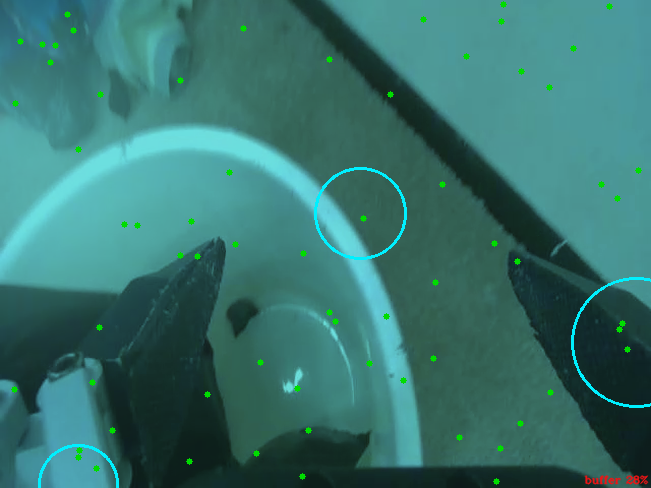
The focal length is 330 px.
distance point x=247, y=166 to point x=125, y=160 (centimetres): 7
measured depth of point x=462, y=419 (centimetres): 39
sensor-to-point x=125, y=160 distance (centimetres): 19
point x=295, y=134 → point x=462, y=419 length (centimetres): 36
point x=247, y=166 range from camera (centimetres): 19
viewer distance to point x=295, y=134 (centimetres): 49
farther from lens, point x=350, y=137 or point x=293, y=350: point x=350, y=137
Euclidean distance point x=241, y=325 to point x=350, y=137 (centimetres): 25
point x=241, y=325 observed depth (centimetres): 42
